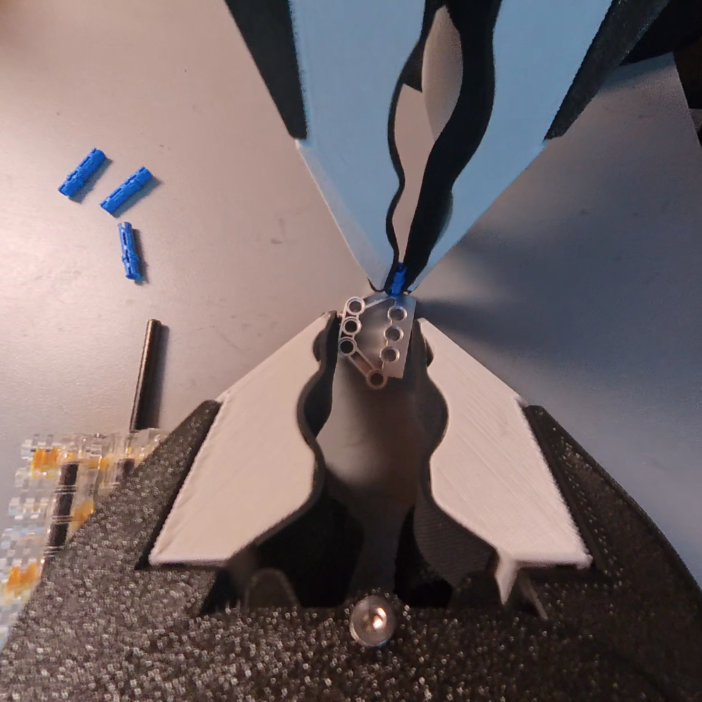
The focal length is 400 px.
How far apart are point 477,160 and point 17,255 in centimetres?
17.6

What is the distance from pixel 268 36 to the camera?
0.078 meters

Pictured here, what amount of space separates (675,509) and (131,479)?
16.8cm

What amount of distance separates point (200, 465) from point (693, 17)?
28.4cm

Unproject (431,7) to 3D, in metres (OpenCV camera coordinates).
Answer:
(0.015, -0.063, 0.076)

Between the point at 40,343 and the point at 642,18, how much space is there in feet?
0.660

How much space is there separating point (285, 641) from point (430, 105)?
0.481 ft

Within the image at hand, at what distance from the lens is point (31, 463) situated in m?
0.125

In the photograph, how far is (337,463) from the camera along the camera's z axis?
14.2 centimetres

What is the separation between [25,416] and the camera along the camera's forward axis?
0.494 ft

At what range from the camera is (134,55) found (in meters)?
0.200

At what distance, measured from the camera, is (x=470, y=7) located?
0.274 feet

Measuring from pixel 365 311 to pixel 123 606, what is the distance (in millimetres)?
116

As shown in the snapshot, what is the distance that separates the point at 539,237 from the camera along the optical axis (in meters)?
0.166

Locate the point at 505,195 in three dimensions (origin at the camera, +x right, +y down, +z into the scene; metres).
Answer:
(0.068, -0.067, 0.173)

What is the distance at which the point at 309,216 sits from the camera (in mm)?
173

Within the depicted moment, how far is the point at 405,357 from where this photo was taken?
0.478 feet

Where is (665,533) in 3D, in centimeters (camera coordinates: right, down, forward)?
(11.0, 6.4, 13.0)
